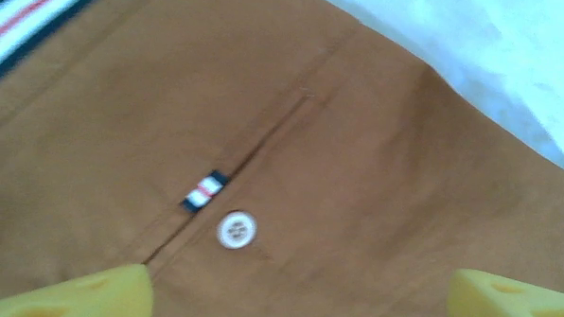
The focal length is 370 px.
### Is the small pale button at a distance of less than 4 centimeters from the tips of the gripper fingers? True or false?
false

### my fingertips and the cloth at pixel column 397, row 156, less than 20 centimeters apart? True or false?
true

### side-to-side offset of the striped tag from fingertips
3.7 centimeters to the left

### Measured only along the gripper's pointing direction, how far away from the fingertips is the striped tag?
approx. 5.4 centimeters

